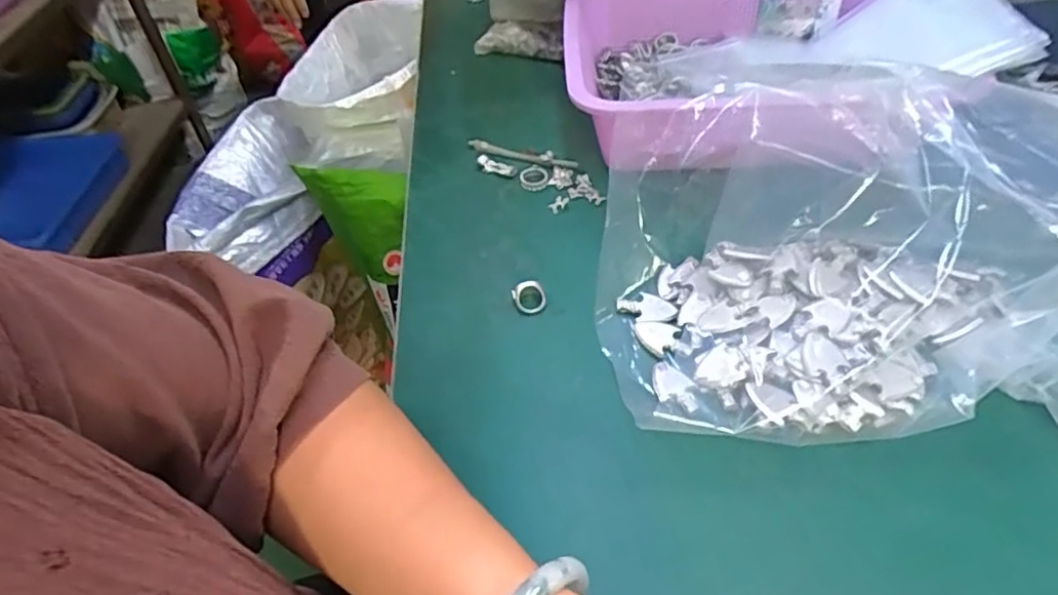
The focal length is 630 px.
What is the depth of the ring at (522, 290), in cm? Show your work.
Edge pixels: (511, 297), (546, 297)
Physical size ≈ 2.4 cm
Apparent size = 546 − 511 = 35 px
Distance = focal length × physical size ÷ apparent size = 630 × 2.4 ÷ 35 = 43.2 cm
